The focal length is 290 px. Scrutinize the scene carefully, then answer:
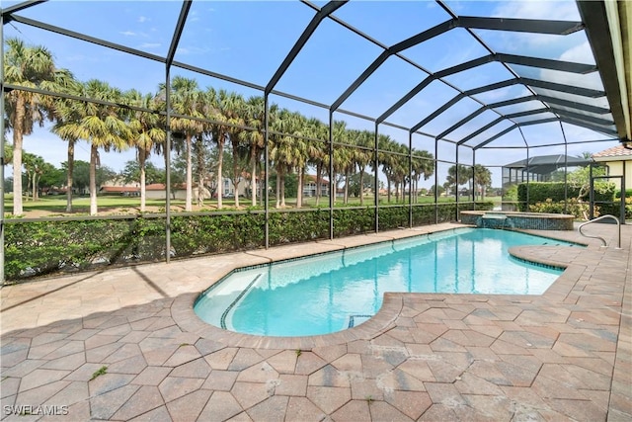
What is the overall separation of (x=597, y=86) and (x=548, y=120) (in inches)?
252

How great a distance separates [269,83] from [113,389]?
6478 mm

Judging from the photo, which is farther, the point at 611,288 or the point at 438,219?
the point at 438,219

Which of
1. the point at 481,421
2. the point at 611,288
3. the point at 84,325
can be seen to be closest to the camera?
the point at 481,421

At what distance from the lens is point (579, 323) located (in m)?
3.06

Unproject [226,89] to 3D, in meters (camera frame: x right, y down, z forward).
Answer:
(-5.63, -7.66, 18.06)

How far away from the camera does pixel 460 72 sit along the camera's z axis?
308 inches

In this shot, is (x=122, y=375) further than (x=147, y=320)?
No

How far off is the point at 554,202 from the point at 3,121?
21.6m

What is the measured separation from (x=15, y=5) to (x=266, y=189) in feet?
16.4

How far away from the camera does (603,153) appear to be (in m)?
16.6

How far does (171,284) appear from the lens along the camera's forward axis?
14.5 ft

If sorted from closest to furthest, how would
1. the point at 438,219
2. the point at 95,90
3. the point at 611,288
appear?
the point at 611,288
the point at 95,90
the point at 438,219

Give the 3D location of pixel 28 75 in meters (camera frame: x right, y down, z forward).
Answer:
(-6.68, -3.14, 6.65)

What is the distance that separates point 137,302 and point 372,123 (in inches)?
335

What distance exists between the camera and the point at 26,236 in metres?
4.41

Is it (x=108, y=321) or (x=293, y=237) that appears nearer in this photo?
(x=108, y=321)

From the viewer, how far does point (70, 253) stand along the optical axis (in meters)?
4.83

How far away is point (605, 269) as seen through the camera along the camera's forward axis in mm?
5344

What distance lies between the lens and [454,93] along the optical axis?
9281 mm

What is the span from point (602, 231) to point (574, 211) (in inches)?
208

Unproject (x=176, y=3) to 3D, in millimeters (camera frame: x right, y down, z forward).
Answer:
(-2269, -3368, 4652)

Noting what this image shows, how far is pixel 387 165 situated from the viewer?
31.1 meters
